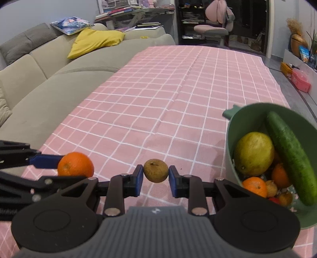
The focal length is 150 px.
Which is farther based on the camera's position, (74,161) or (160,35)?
(160,35)

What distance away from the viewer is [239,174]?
0.192 meters

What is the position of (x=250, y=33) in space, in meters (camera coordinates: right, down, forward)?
(2.331, -2.469, 2.485)

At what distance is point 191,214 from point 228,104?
1.082 feet

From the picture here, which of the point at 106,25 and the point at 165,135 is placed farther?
the point at 106,25

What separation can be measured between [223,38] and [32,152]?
237.0 cm

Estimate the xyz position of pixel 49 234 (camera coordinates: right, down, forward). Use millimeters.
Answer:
(-39, 36, 34)

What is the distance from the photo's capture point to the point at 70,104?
0.446 m

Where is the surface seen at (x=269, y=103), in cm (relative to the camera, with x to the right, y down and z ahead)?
(18.0, -4.8, 18.2)

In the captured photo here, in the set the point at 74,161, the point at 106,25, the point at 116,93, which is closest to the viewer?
the point at 74,161

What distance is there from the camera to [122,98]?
0.400 metres

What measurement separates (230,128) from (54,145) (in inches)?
14.33

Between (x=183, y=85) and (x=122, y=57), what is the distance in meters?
0.500

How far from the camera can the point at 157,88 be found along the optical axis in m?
0.415

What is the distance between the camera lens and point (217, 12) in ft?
4.624

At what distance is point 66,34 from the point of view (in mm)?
905

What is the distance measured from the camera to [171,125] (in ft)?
0.974

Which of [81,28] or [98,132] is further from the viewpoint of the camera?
[81,28]

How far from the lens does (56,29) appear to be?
35.14 inches

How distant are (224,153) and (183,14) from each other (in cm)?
268.3

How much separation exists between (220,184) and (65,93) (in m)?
0.620

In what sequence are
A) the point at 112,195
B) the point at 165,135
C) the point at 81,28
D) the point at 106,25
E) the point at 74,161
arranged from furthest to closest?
the point at 106,25 → the point at 81,28 → the point at 165,135 → the point at 74,161 → the point at 112,195

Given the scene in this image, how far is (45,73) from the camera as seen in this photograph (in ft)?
2.694
